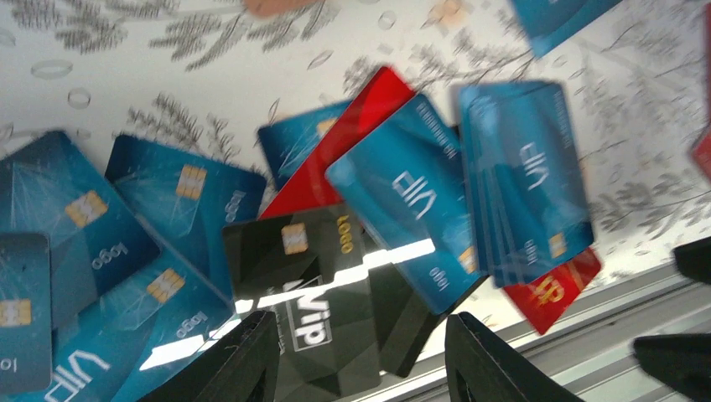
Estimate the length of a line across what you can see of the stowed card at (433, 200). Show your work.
True size ≈ 4.7 cm
Endpoints: (380, 243), (463, 177)
Size in the image = √((463 − 380)² + (243 − 177)²) = 106 px
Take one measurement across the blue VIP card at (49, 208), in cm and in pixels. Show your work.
True size ≈ 5.3 cm
Endpoints: (11, 155), (108, 290)
Size in the image = √((108 − 11)² + (290 − 155)²) = 166 px
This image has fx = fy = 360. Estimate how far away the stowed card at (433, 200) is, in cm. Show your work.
Depth = focal length × true size ÷ size in the image = 360 × 4.7 ÷ 106 = 16.0 cm
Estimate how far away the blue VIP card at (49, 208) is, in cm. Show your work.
Depth = focal length × true size ÷ size in the image = 360 × 5.3 ÷ 166 = 11.5 cm
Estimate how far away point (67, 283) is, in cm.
12.2
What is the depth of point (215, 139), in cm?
13.4
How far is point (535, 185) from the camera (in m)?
0.173
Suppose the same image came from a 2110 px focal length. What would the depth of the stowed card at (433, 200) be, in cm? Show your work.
Depth = focal length × true size ÷ size in the image = 2110 × 4.7 ÷ 106 = 93.6 cm
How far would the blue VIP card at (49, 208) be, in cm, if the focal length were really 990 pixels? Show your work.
Depth = focal length × true size ÷ size in the image = 990 × 5.3 ÷ 166 = 31.6 cm
